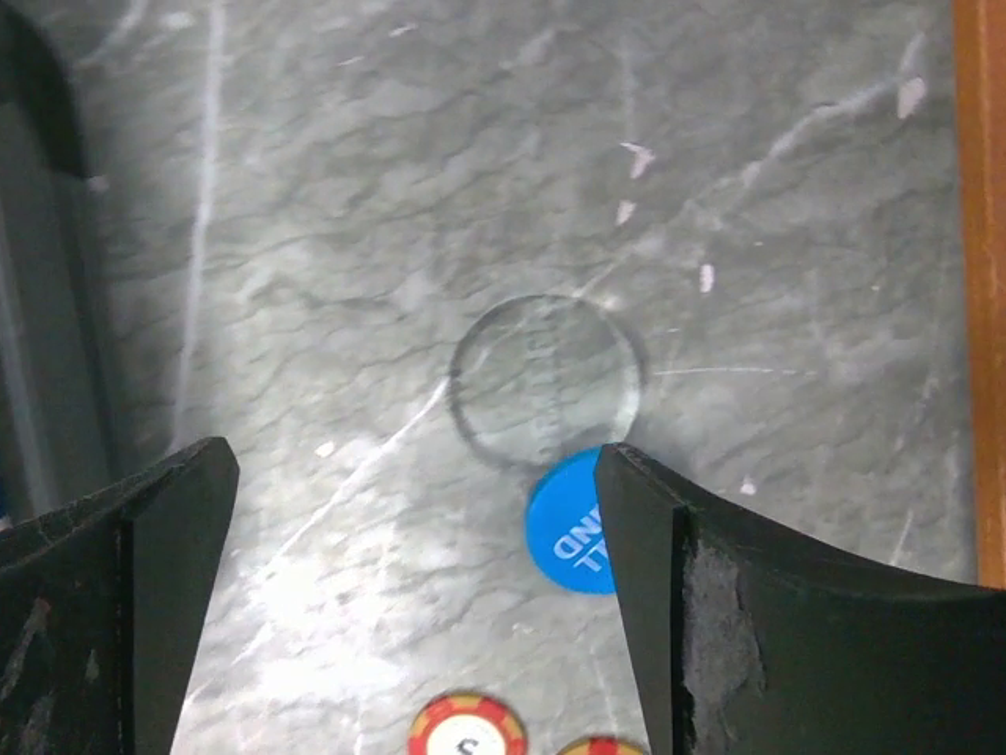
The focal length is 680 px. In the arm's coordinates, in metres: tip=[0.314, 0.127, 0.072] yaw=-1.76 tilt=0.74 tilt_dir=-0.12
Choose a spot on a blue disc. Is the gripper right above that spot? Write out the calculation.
Blue disc: pixel (568, 527)
Spot straight below the gripper: (438, 405)
Gap right in the image ≈ 0.039 m
Gap up in the image ≈ -0.035 m
Image right, in the arm's axes = (cos(yaw), sin(yaw)) = (cos(-1.76), sin(-1.76)) = (-0.188, -0.982)
Image up, in the arm's axes = (-sin(yaw), cos(yaw)) = (0.982, -0.188)
Move = gap right × image right + gap up × image up = 0.039 × (-0.188, -0.982) + (-0.035) × (0.982, -0.188) = (-0.042, -0.032) m
New position = tip + move = (0.314, 0.127) + (-0.042, -0.032) = (0.272, 0.095) m
Length of the move = √((-0.042)² + (-0.032)²) = 0.053 m
Lined up (within 0.02 m)? 0.053 ≥ 0.02, so no
